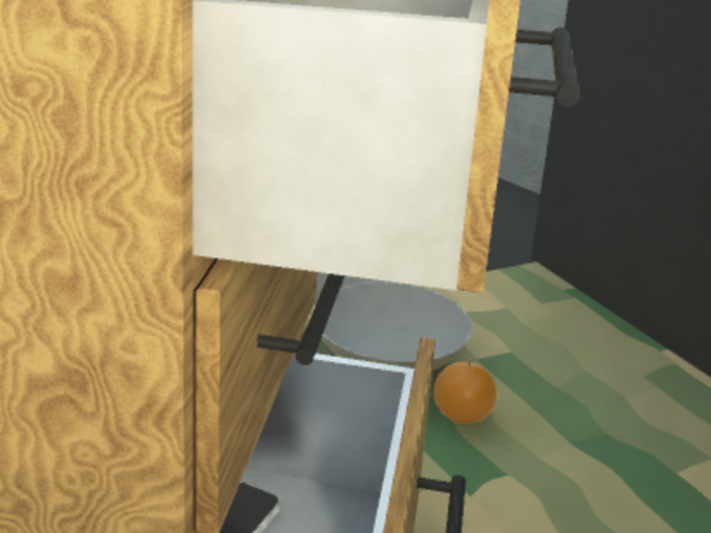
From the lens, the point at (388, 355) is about 107.0 cm away.
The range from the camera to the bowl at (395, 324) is 112.4 cm.
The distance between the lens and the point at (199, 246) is 46.7 cm.
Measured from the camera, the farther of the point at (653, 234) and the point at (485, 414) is the point at (653, 234).
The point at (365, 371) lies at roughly 79.6 cm from the camera.
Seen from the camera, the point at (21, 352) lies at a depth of 48.1 cm.
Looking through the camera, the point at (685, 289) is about 109.3 cm away.
